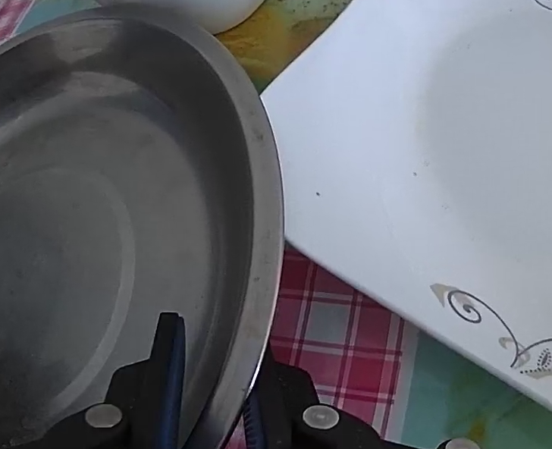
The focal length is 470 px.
Q: The surface at (79, 210) — depth (millimetres)?
A: ~169 mm
Q: Verify: the surface at (393, 136) has smaller depth from the camera than the surface at (112, 121).
A: Yep
Q: I need to know which is nearer the camera, the surface at (199, 202) or the surface at (360, 145).
A: The surface at (360, 145)
